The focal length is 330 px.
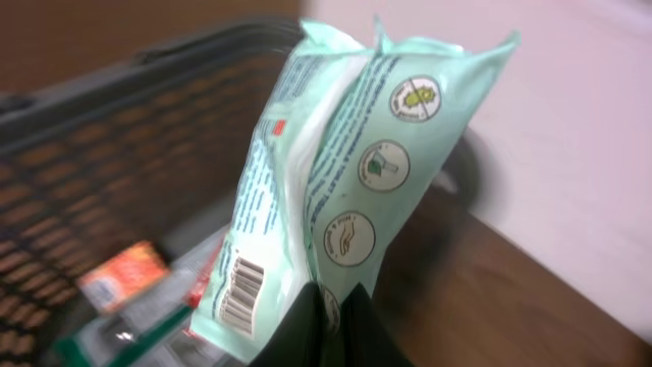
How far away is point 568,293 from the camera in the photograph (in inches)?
21.49

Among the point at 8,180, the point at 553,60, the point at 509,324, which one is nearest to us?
the point at 8,180

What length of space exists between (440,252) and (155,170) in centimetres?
44.0

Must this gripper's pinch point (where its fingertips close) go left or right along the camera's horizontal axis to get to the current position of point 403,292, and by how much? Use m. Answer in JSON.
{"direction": "right", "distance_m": 0.115}

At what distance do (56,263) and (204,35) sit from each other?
0.274 m

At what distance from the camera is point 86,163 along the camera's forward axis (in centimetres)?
29.1

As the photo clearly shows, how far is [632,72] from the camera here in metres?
0.345

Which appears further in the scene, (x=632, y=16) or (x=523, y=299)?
(x=523, y=299)

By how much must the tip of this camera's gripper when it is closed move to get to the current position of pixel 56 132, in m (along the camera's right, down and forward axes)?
(-0.213, -0.075, 0.162)

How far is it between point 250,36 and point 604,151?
0.446 meters

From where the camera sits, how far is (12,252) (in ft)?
0.953

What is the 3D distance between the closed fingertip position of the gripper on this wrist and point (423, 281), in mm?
460

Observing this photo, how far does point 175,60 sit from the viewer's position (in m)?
0.295

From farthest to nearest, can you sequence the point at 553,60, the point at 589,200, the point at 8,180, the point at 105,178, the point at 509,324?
the point at 509,324 > the point at 589,200 > the point at 553,60 > the point at 105,178 > the point at 8,180

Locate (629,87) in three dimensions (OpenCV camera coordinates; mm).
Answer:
(324, -104, 353)

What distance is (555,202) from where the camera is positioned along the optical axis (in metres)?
0.491

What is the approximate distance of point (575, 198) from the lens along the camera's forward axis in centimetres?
47.0

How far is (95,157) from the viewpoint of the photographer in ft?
0.967

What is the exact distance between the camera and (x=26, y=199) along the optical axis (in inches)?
10.68

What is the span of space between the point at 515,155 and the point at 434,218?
0.168 meters

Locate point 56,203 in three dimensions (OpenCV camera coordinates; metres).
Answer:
(-0.244, 0.017, 0.293)

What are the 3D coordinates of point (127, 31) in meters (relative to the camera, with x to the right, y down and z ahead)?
(-0.441, -0.335, 0.719)

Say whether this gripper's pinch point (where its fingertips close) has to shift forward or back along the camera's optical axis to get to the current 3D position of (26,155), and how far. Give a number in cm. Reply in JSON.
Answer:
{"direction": "forward", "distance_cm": 15.6}

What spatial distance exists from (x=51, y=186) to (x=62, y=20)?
640mm

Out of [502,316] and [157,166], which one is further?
[502,316]

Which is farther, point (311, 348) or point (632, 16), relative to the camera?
point (632, 16)

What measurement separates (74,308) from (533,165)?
2.049ft
